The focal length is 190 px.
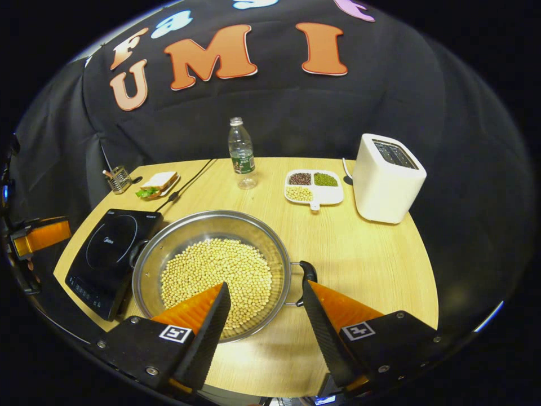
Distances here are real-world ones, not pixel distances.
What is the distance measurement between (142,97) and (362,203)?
37.56 inches

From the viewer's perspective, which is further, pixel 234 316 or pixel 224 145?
pixel 224 145

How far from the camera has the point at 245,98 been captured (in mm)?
575

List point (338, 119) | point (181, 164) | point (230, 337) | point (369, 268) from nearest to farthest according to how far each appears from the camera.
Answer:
point (230, 337) → point (369, 268) → point (338, 119) → point (181, 164)

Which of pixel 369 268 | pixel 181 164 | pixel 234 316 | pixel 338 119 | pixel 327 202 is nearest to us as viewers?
pixel 234 316

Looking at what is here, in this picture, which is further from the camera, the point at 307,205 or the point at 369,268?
the point at 307,205

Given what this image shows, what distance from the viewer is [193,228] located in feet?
1.150

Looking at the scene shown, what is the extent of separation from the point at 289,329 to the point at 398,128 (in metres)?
0.812

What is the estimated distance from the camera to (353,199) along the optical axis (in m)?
0.462

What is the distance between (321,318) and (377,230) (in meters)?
0.355

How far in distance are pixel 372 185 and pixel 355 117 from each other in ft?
1.354

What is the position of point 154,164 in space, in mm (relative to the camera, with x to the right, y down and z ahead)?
(-617, -239, 797)

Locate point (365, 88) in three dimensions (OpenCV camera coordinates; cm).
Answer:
(34.8, -47.0, 45.9)

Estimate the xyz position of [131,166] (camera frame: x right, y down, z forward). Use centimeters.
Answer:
(-81.9, -25.2, 81.1)

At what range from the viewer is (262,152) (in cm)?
75.0

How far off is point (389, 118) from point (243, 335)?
2.732 ft

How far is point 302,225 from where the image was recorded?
40.5 centimetres

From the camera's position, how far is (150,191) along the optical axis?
519 mm

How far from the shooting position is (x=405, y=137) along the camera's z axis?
551mm

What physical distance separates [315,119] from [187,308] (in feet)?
2.360

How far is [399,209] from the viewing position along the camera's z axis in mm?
334

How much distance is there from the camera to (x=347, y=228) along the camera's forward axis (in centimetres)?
38.4

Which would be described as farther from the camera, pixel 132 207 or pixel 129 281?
pixel 132 207
